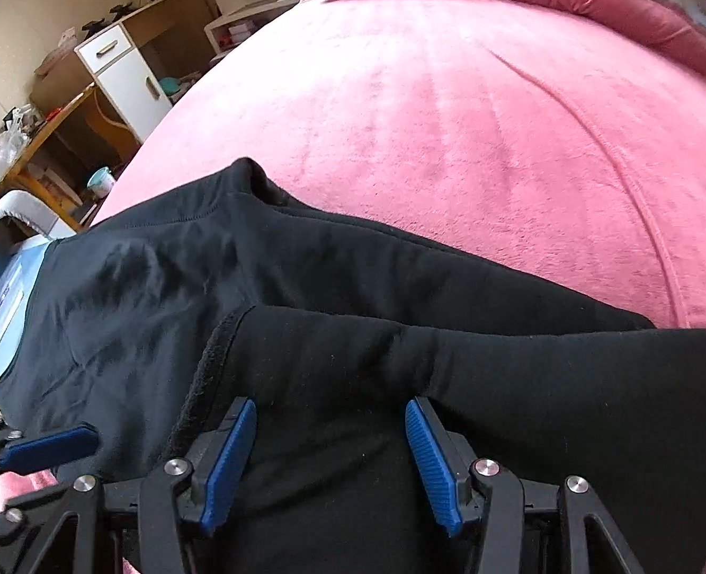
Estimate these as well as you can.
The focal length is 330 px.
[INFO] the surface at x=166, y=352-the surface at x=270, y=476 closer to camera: the surface at x=270, y=476
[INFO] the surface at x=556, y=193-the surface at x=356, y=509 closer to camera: the surface at x=356, y=509
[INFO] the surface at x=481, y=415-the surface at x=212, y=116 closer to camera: the surface at x=481, y=415
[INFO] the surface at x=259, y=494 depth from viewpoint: 10 cm
